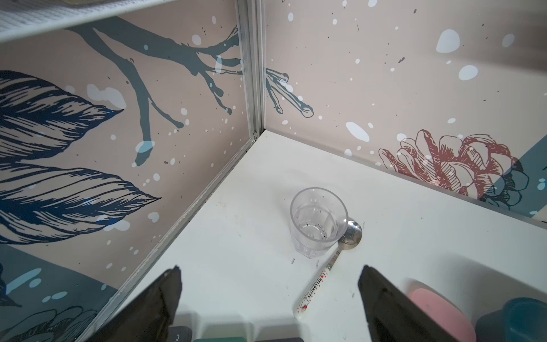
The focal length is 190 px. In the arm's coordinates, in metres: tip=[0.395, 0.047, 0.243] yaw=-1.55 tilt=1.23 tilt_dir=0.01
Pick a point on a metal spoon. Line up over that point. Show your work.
Metal spoon: at (350, 239)
Spot straight below the gripper: (268, 330)
Gap right in the picture ≈ 0.138 m
Gap up in the picture ≈ 0.110 m
Picture right, in the arm's axes = (cos(yaw), sin(yaw)) = (cos(-1.55), sin(-1.55)) = (0.021, -1.000)
Picture up, in the arm's axes = (-sin(yaw), cos(yaw)) = (1.000, 0.021)
Move = gap right * picture right + gap up * picture up = 0.138 * (0.021, -1.000) + 0.110 * (1.000, 0.021) = (0.113, -0.136) m
Goal = tip + move = (0.395, 0.047) + (0.113, -0.136) = (0.508, -0.089) m
Distance to move = sqrt(0.113^2 + (-0.136)^2) = 0.177 m
Lined up before moving (within 0.02 m)? 0.177 >= 0.02, so no
